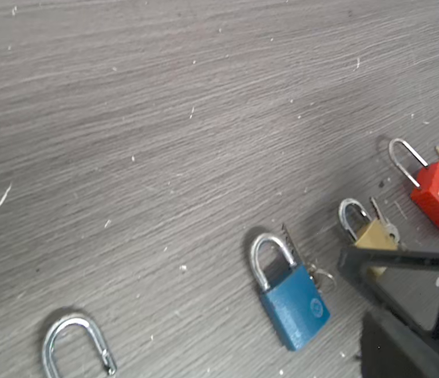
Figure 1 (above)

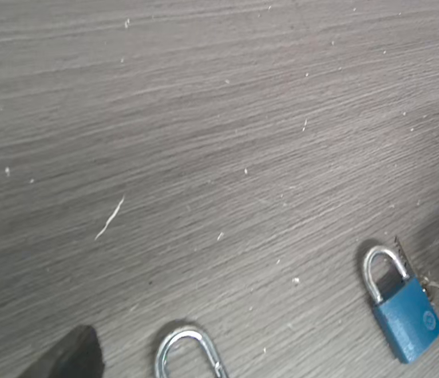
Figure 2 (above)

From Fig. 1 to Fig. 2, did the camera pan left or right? left
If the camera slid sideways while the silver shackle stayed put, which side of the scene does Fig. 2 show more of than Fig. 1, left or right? left
